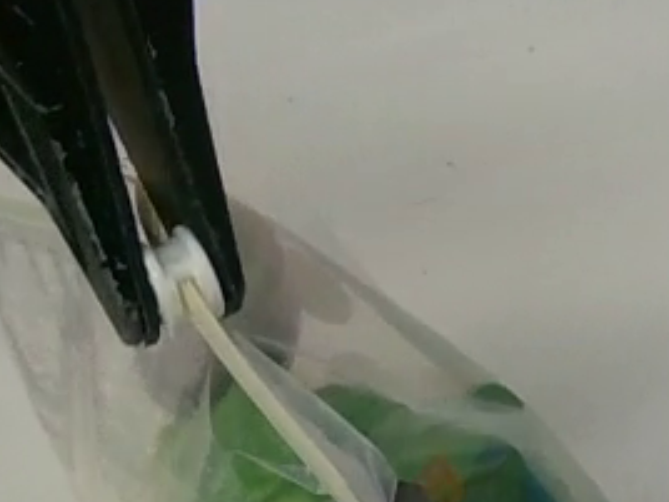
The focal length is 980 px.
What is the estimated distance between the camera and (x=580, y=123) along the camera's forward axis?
1.807ft

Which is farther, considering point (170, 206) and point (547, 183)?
point (547, 183)

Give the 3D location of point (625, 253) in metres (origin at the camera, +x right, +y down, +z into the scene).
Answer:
(0.146, 0.001, 0.487)

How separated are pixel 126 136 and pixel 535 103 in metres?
0.439

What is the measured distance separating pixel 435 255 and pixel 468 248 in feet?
0.057

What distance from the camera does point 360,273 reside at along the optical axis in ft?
1.613

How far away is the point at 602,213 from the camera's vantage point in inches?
19.92

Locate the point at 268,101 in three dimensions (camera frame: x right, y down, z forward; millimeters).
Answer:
(-37, -85, 581)

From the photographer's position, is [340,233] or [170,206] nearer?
[170,206]

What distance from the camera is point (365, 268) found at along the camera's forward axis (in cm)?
49.4

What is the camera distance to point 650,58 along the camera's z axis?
0.581m

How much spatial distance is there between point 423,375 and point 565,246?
108 mm

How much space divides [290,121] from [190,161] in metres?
0.424

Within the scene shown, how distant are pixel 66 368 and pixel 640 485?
26.4 centimetres

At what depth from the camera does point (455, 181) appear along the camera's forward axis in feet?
1.735

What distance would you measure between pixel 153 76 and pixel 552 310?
1.159 ft

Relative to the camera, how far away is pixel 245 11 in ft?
2.096

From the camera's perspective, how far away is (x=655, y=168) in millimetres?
523

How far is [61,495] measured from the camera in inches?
16.69

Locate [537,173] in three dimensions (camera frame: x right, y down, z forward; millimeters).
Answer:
(110, -41, 529)
